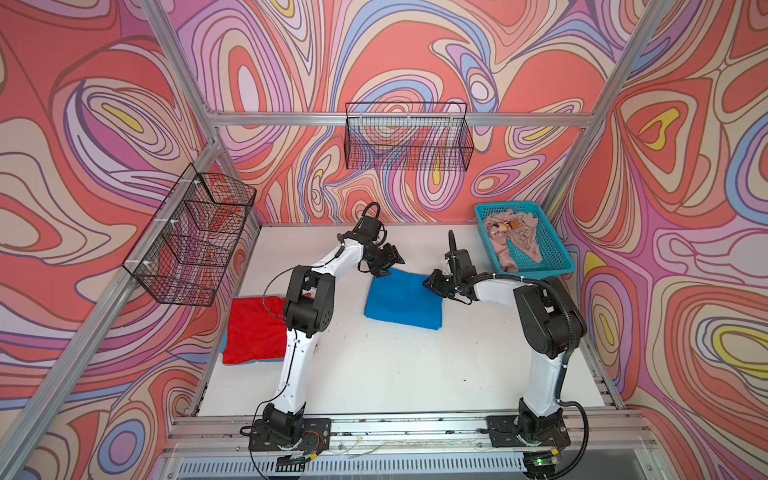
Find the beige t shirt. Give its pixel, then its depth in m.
(520, 229), 1.178 m
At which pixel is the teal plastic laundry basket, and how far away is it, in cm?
(522, 241), 117.5 cm
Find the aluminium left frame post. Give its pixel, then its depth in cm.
(119, 293), 58.5 cm
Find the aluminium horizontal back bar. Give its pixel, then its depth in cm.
(215, 119), 90.7 cm
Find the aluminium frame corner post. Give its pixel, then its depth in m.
(653, 11), 0.720 m
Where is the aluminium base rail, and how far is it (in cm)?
(360, 447), 73.8 cm
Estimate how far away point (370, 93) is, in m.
0.897
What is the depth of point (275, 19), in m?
0.758
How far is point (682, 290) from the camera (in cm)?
66.2
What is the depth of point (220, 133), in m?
0.961
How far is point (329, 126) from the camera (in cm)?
97.7
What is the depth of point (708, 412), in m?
0.608
